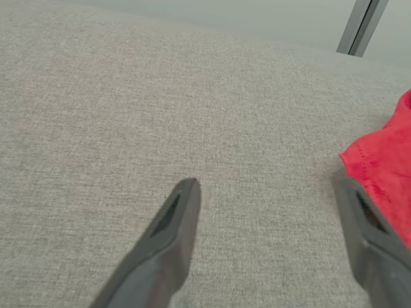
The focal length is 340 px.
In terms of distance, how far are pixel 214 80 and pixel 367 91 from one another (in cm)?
15.0

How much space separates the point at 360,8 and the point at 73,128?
2.070 ft

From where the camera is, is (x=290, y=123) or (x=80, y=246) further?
(x=290, y=123)

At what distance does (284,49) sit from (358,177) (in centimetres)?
22.4

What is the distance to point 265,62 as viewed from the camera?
0.330 m

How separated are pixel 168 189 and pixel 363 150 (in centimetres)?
11.8

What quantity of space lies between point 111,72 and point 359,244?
237 mm

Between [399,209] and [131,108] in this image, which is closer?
[399,209]

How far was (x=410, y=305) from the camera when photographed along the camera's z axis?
0.057 metres

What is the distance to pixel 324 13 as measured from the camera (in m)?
0.645

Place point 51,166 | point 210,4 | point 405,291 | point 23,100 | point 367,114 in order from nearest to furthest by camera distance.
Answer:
point 405,291 → point 51,166 → point 23,100 → point 367,114 → point 210,4

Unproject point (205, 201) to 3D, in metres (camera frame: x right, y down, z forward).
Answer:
(0.000, 0.025, 0.185)

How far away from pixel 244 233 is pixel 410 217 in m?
0.091

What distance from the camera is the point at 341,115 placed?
26.3cm

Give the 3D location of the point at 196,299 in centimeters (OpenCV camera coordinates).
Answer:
(-0.4, 6.3, 14.8)

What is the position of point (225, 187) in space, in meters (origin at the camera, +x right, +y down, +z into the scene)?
(0.011, 0.019, 0.193)

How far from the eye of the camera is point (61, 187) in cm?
18.6

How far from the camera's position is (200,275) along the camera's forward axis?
156mm

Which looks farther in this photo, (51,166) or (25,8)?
(25,8)

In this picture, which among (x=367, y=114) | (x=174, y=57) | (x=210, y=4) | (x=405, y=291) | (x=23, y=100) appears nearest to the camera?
(x=405, y=291)

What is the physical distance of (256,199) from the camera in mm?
189

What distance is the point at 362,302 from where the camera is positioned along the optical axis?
0.151m

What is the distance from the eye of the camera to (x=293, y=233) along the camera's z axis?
0.174m
